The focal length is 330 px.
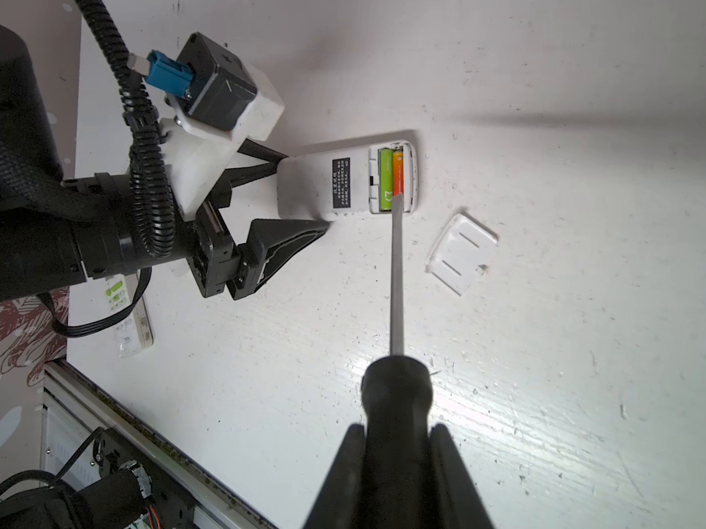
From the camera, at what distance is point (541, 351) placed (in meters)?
0.209

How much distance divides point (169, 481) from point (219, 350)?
0.190m

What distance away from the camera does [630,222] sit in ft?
0.579

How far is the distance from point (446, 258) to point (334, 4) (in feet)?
0.743

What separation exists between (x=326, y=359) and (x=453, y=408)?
12.0cm

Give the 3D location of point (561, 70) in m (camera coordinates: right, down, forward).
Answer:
(0.133, -0.115, 0.190)

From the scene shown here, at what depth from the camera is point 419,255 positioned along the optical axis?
253 mm

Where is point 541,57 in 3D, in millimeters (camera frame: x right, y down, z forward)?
(123, -126, 196)

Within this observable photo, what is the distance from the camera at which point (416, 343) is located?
260 mm

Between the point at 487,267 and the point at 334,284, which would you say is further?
the point at 334,284

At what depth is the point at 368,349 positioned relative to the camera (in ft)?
0.937

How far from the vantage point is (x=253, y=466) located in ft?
1.244

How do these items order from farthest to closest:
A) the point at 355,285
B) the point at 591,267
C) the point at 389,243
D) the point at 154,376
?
the point at 154,376 → the point at 355,285 → the point at 389,243 → the point at 591,267

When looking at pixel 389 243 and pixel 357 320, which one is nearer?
pixel 389 243

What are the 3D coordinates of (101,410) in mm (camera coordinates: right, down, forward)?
(-363, 200, 556)

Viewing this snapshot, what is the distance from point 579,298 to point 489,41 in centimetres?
17.3

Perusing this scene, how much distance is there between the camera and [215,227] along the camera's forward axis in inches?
9.02

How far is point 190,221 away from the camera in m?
0.234

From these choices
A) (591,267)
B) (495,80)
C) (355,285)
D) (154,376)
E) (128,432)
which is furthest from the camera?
(128,432)

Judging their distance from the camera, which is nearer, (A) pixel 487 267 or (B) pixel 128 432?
(A) pixel 487 267

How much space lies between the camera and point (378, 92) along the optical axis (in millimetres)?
265

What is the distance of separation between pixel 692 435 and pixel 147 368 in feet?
1.815

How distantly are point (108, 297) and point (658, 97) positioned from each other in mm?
603
